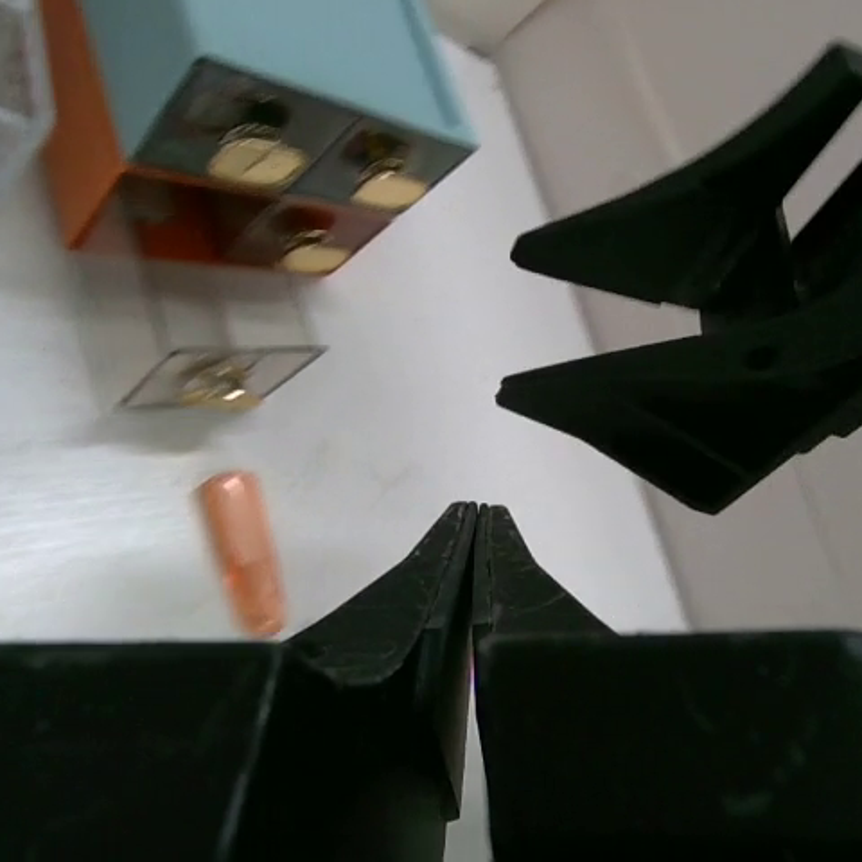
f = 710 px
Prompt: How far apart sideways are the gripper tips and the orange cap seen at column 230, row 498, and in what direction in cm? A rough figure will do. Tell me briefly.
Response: Close to 13 centimeters to the left.

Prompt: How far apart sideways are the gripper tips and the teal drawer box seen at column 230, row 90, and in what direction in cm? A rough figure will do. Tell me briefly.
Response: Close to 10 centimeters to the left.

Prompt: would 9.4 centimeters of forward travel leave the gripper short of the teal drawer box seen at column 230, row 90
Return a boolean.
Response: True

